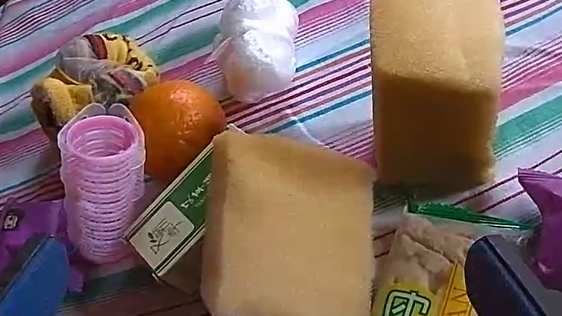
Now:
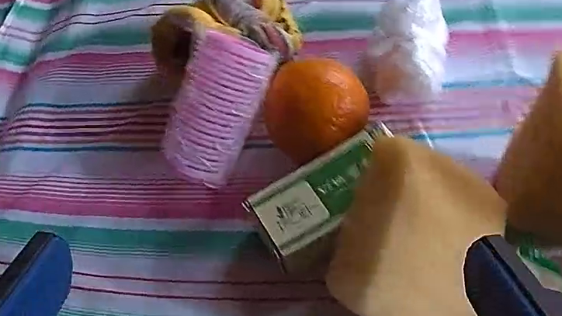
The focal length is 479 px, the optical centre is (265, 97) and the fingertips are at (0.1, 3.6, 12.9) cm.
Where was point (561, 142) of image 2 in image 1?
[385, 83]
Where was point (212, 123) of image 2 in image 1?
[92, 175]
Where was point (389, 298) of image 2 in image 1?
[246, 293]
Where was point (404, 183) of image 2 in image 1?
[228, 175]
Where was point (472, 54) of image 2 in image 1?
[328, 25]
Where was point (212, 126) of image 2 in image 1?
[93, 177]
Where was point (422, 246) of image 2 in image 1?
[264, 233]
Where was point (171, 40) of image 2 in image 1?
[43, 113]
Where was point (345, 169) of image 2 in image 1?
[203, 179]
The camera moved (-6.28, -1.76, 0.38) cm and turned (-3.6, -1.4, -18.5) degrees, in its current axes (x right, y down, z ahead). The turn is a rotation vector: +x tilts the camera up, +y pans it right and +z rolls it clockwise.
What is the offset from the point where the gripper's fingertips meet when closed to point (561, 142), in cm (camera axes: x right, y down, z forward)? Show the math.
Same point in image 1: (385, 83)
Lens distortion: too large to triangulate
Depth ≈ 14.3 cm
Right of the camera ≈ 10.3 cm
Down from the camera ≈ 1.6 cm
Offset = (right, down, depth) - fingertips = (10.3, 1.6, 14.3) - (0.1, 3.6, 12.9) = (10.2, -2.0, 1.4) cm
Between the fingers? no
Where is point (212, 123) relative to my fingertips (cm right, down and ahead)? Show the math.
Same point in image 1: (92, 175)
Lens distortion: too large to triangulate
Depth ≈ 20.1 cm
Right of the camera = (x - centre x) * depth / focal length = (212 - 265) * 20.1 / 479 = -2.2 cm
Down from the camera = (y - centre y) * depth / focal length = (123 - 97) * 20.1 / 479 = 1.1 cm
Offset = (right, down, depth) - fingertips = (-2.2, 1.1, 20.1) - (0.1, 3.6, 12.9) = (-2.3, -2.5, 7.2) cm
Between the fingers? no
